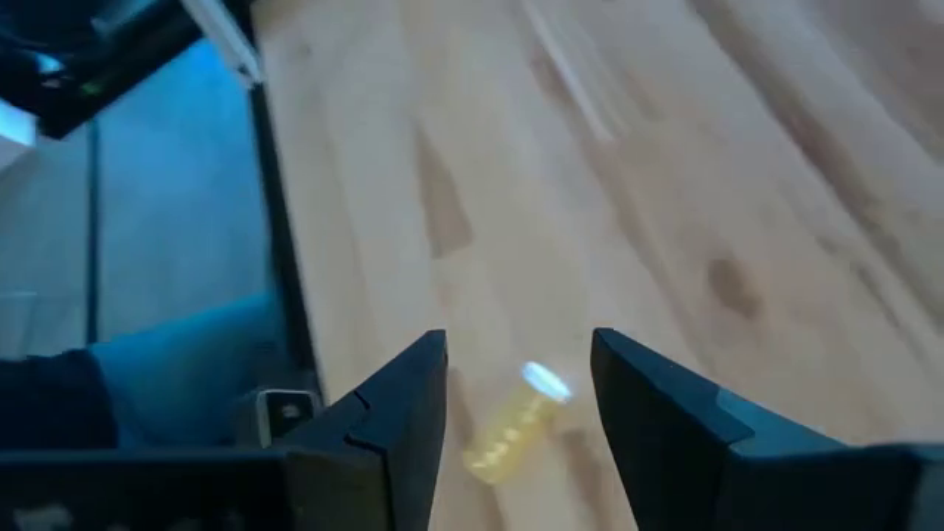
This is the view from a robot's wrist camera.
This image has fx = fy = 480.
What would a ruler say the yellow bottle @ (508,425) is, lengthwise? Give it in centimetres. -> 7.2
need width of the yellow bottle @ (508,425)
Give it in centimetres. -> 2.6
